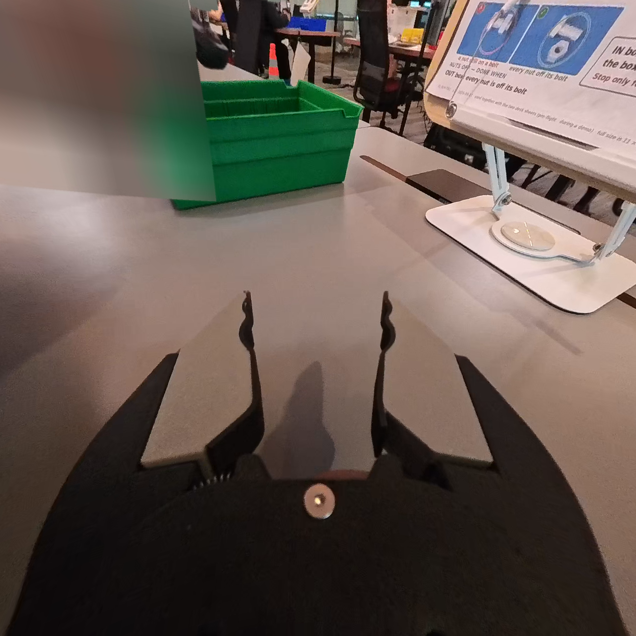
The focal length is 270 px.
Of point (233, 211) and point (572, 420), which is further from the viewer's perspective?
point (233, 211)

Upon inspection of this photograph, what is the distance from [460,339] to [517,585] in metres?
0.225

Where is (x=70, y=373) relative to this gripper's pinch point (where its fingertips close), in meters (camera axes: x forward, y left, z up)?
(0.047, 0.185, -0.056)

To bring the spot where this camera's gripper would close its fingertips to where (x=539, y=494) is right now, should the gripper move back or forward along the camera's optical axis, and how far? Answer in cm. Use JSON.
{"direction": "back", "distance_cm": 9.8}

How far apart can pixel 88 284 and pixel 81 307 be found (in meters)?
0.033

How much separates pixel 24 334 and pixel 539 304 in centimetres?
47.6

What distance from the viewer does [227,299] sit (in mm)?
259

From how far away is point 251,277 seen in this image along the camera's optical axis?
282mm

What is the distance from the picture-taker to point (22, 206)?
350mm

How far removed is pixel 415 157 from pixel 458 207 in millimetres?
222

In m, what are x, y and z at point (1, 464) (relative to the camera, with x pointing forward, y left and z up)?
(0.160, 0.189, -0.088)

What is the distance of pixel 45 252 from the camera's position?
11.44 inches

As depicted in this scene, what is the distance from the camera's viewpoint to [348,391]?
20.3 centimetres

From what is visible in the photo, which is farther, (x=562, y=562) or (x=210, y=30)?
(x=210, y=30)

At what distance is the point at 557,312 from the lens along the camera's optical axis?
270 millimetres

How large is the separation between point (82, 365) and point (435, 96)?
0.438m

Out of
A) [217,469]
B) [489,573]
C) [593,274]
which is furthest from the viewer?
[593,274]

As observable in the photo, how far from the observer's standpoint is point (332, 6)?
480.3 centimetres

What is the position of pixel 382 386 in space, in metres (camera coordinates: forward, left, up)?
(0.079, -0.019, -0.020)

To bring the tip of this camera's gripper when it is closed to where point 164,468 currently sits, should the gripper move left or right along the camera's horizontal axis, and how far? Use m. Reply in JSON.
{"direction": "left", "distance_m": 0.033}

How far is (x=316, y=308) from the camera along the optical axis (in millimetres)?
257

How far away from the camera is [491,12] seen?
249 millimetres

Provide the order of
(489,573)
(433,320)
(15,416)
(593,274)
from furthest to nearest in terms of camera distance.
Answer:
(593,274) > (433,320) > (15,416) > (489,573)

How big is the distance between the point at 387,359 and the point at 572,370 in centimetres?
23.8

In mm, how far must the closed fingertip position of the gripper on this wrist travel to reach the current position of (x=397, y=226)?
263

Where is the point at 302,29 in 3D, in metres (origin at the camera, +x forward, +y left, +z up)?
(3.414, 0.193, 3.689)

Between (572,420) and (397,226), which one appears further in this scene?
(397,226)
